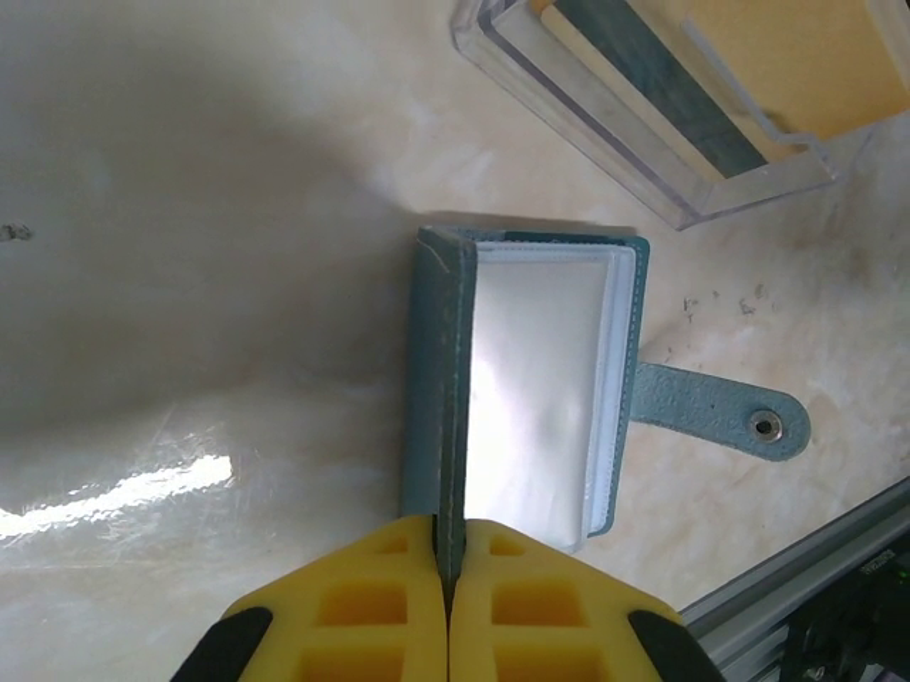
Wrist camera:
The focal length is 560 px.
For the TCP to aim directly at the cards seen at (826, 57), the required in-plane correction is 89 millimetres to the right and 76 millimetres up.
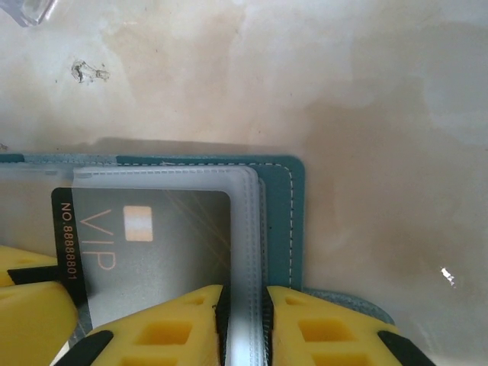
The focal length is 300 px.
For the TCP to aim directly at the teal cover seen at (278, 214), the required in-plane correction is 10 millimetres to the right and 26 millimetres up.
